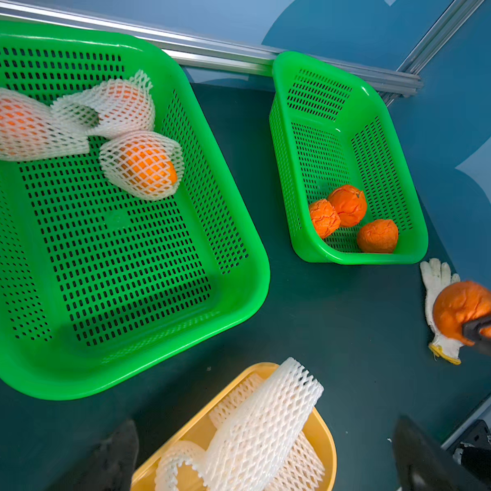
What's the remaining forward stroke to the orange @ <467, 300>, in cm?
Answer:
Roughly 18.5 centimetres ahead of the tips.
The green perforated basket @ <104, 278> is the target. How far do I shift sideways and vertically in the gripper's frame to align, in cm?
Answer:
You'd move 19.4 centimetres to the left and 7.8 centimetres down.
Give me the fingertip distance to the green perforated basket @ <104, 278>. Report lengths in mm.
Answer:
308 millimetres in a straight line.
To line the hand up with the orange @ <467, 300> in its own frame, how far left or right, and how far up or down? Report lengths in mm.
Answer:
The sideways and vertical offset from the gripper's axis to the orange @ <467, 300> is 219 millimetres to the right and 80 millimetres down.
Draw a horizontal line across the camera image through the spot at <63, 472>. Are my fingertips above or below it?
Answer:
The fingertips appear above the spot at <63, 472> in the camera image.
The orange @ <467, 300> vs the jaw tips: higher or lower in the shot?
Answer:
In the shot, the orange @ <467, 300> appears higher than the jaw tips.
